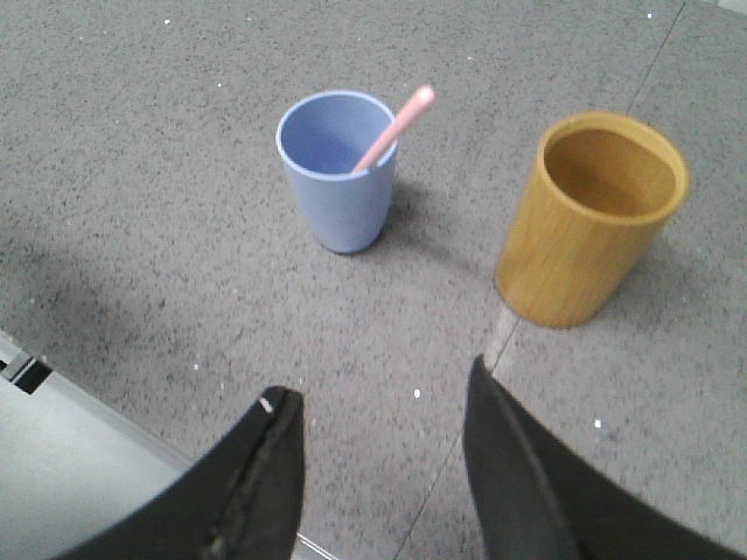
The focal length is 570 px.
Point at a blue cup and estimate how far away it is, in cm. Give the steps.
Location: (328, 131)
Edge pixels: (331, 91), (345, 252)
Apparent size = √((345 - 331)² + (252 - 91)²) = 162 px
Real size ≈ 11.7 cm
Distance from the camera = focal length × real size / apparent size = 570 × 11.7 / 162 = 41.2 cm
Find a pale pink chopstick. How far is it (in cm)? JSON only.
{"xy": [424, 98], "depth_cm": 27.5}
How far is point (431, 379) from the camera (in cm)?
39.2
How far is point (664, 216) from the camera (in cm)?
29.9
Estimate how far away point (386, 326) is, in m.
0.413
